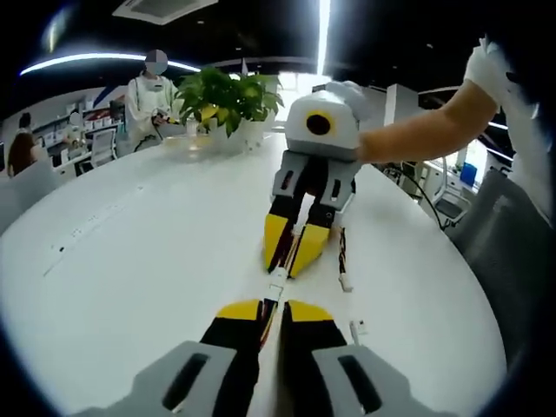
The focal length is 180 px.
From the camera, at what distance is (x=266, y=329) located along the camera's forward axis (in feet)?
0.34

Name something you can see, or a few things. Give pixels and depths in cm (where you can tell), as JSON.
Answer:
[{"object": "white JST connector", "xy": [275, 290], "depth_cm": 13.1}, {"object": "small white connector", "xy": [355, 328], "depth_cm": 10.8}, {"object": "potted plant", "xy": [227, 100], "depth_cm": 45.4}, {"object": "spare cable", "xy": [342, 261]}, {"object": "white table", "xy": [130, 261], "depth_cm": 14.1}]

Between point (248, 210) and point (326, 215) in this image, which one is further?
point (248, 210)

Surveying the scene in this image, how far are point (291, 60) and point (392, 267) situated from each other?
5.64 meters

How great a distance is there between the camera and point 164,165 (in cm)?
46.4

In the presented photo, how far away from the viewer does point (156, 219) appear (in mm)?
214

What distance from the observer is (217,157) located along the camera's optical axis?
1.767ft

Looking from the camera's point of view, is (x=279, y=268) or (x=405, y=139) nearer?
(x=279, y=268)

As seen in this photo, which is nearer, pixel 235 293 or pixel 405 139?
pixel 235 293

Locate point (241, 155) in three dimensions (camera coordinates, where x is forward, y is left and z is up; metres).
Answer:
(0.574, 0.117, 0.194)

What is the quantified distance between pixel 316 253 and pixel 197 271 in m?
0.11

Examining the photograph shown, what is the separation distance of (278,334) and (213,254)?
10.0cm

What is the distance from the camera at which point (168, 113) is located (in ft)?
3.17

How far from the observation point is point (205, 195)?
0.29 meters

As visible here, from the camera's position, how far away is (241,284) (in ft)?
0.47

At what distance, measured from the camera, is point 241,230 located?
211 millimetres

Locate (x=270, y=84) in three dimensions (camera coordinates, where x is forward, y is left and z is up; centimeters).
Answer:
(49.5, 2.0, 43.0)

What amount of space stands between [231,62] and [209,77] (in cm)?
543.8
